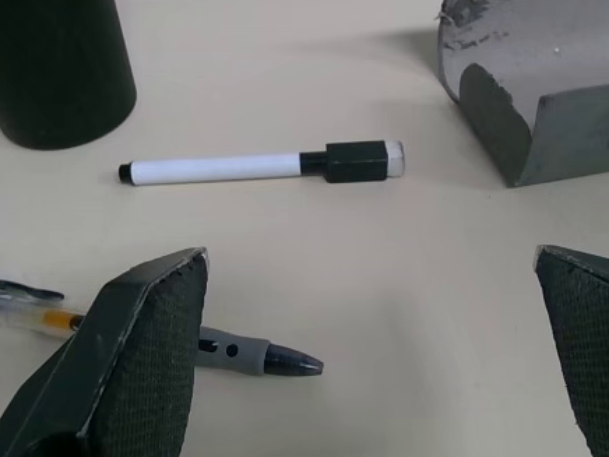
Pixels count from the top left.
How far is the marker at (261, 164) away from pixel (210, 343) in cm? Answer: 8.2
Need depth of the marker at (261, 164) from the camera. (in cm) Answer: 21.7
What's the spatial distance between pixel (553, 157) and pixel (446, 9) in cm? Answer: 9.2
From pixel (194, 175), how far is pixel (571, 143) in cm? Answer: 14.3
What's the length of the vector from pixel (30, 134) to pixel (402, 157) in cm? Answer: 15.6
Could you estimate how far pixel (553, 157) is from the camera in cm? Answer: 20.3
